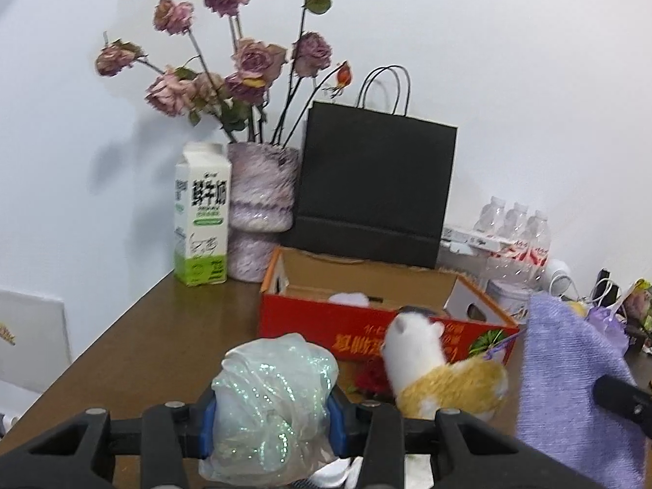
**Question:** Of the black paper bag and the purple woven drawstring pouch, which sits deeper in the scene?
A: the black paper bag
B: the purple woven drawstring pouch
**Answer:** A: the black paper bag

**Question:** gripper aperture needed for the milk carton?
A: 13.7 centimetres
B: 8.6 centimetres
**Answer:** B: 8.6 centimetres

